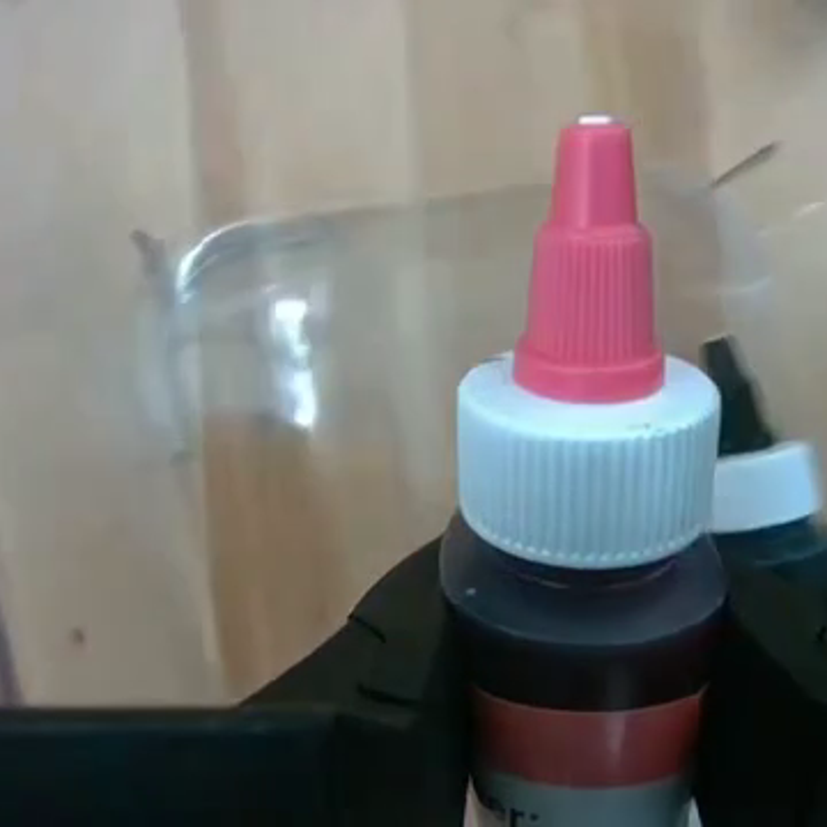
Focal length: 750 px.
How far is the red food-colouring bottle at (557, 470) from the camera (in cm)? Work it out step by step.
Real size: about 2.6 cm
Edge pixels: (460, 470), (713, 470)
Apparent size = 713 - 460 = 253 px
Depth = focal length * real size / apparent size = 750 * 2.6 / 253 = 7.7 cm
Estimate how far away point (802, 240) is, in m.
0.184
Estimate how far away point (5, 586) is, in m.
0.121
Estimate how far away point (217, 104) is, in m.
0.136
